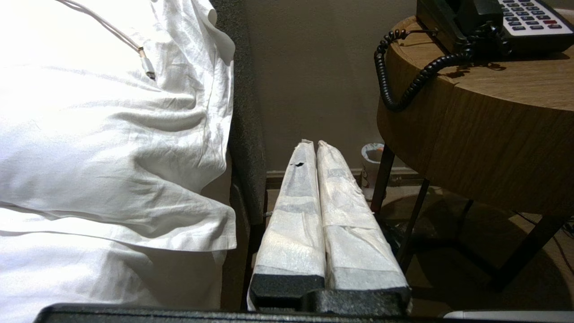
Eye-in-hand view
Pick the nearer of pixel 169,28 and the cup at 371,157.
Pixel 169,28

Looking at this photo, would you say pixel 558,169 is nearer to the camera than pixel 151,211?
Nope

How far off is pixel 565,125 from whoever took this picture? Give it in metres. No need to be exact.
Roughly 0.29 m

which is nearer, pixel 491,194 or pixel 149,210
Pixel 149,210

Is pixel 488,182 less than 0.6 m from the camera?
Yep

